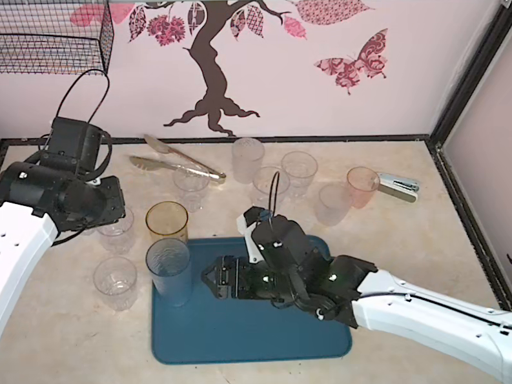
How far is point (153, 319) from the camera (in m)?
0.914
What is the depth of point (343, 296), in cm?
57.2
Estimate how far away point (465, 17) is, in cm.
103.7
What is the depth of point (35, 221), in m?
0.490
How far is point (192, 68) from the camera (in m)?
1.117
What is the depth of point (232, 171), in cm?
114.4
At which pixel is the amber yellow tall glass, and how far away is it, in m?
(164, 218), 0.919 m
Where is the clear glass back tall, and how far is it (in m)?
(248, 153), 1.119 m
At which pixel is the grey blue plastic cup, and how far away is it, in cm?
(168, 259), 91.0 cm
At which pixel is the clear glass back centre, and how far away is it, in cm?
(192, 187), 112.0 cm
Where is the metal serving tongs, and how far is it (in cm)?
(149, 164), 116.9 cm
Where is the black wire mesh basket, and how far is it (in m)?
(62, 35), 0.811 m
